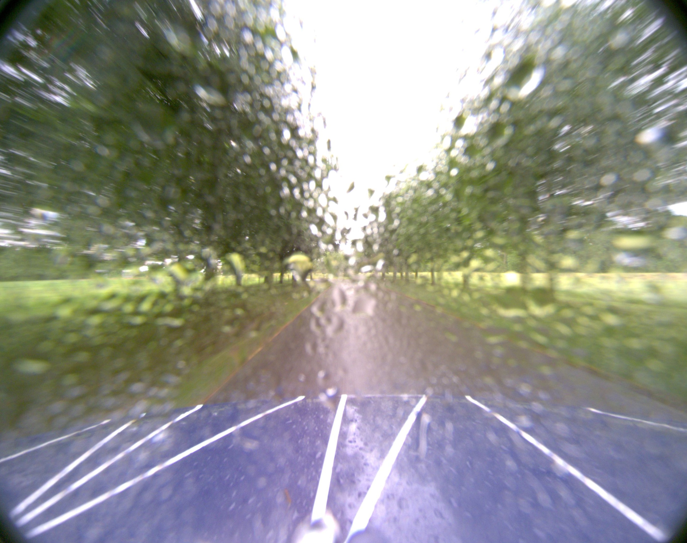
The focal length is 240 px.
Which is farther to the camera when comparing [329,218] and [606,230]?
[329,218]

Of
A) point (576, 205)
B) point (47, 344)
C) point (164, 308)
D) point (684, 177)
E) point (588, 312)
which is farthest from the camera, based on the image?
point (576, 205)

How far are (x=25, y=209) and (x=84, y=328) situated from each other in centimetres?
436

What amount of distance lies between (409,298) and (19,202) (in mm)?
17733

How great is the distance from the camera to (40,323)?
8993mm

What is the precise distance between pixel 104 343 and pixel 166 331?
4.86 feet

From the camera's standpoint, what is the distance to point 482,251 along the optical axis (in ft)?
87.5

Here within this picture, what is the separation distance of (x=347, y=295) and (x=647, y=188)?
14728 millimetres

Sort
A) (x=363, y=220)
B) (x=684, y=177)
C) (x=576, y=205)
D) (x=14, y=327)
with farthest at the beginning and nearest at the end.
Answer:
(x=363, y=220) > (x=576, y=205) > (x=684, y=177) > (x=14, y=327)

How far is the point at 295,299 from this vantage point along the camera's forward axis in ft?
62.4

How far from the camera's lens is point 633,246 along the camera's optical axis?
12.3m

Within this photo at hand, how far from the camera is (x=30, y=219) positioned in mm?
8244

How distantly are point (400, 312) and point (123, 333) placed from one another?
964cm

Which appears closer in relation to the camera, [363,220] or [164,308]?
[164,308]

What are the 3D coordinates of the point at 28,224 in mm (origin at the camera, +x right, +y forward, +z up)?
(-11463, 8739, 1791)

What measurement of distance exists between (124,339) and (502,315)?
1306 cm

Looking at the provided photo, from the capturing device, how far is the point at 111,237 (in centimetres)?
1223

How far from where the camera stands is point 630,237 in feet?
40.7

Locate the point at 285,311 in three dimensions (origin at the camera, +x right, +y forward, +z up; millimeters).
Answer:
(-3262, 13150, -2008)

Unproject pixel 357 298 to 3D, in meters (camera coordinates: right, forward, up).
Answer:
(0.78, 15.37, -1.52)

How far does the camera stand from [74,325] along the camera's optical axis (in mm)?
8971

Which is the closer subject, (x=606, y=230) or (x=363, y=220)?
(x=606, y=230)

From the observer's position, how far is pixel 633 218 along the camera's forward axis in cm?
1237
